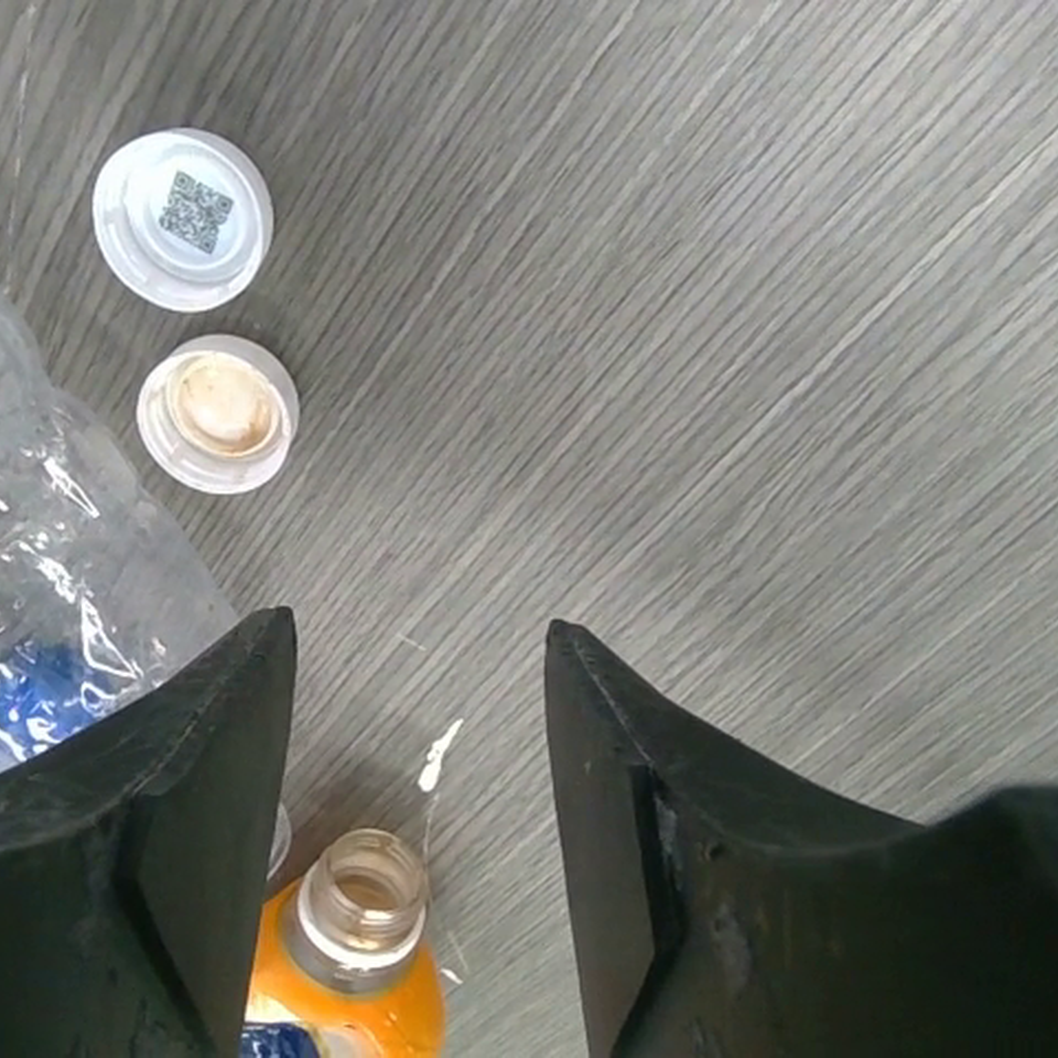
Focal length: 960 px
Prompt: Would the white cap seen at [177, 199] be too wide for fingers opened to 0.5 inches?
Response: Yes.

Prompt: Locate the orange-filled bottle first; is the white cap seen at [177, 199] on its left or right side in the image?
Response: Left.

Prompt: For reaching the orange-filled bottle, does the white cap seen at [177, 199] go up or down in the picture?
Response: Down.

